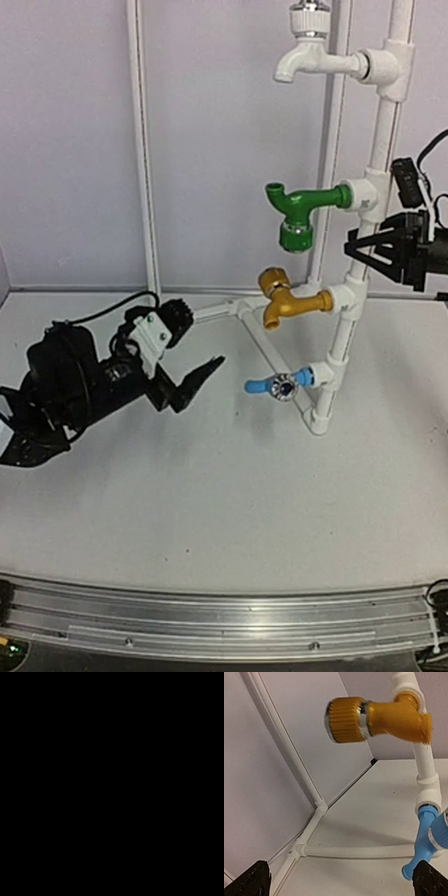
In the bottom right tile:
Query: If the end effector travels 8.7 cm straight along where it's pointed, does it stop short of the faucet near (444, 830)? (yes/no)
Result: No
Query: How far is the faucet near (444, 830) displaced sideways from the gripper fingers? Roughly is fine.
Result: Right 4 in
